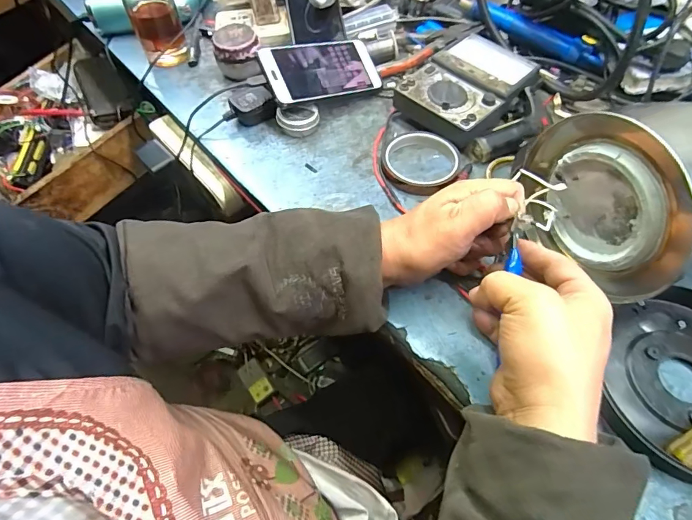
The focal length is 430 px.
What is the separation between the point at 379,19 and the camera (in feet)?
2.058

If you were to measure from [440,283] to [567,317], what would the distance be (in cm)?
15.7

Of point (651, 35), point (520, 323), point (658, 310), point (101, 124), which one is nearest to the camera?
point (520, 323)

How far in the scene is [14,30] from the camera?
1.520 meters

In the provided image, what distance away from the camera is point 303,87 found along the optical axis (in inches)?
20.59

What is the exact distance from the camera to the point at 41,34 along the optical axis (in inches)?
60.62

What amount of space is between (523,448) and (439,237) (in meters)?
0.157

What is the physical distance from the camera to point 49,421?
0.212m

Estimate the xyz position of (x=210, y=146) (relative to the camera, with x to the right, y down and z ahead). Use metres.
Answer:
(-0.162, -0.137, 0.520)

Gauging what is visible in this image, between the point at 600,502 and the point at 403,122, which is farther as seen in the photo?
the point at 403,122

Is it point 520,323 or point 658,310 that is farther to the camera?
point 658,310

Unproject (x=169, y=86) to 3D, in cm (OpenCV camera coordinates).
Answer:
(-24.1, -23.9, 59.0)

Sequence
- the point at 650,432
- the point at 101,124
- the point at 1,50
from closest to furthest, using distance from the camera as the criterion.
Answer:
the point at 650,432, the point at 101,124, the point at 1,50

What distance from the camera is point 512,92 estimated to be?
50.5cm

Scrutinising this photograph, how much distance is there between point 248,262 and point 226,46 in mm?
356

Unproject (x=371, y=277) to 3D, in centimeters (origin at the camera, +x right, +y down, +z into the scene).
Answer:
(2.1, 1.3, 33.8)

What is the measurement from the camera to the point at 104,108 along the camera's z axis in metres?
0.716

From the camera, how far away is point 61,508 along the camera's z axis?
0.173m

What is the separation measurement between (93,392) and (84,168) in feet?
1.837

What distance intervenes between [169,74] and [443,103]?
388mm

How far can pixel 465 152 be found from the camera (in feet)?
1.640

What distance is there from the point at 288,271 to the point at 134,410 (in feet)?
0.460

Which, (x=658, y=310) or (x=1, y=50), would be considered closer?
(x=658, y=310)
